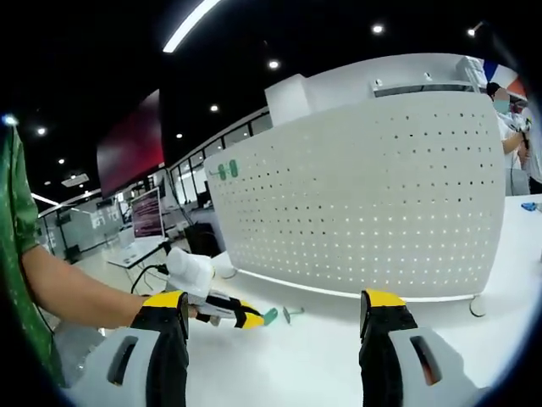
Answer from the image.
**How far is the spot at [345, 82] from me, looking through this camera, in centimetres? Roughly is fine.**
207 cm

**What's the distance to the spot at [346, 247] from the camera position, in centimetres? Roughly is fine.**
31 cm

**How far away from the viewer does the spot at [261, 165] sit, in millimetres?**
376 mm

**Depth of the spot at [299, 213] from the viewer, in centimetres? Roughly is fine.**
35 cm

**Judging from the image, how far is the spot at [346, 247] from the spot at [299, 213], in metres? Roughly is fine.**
0.11 m

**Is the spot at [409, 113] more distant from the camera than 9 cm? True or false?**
True

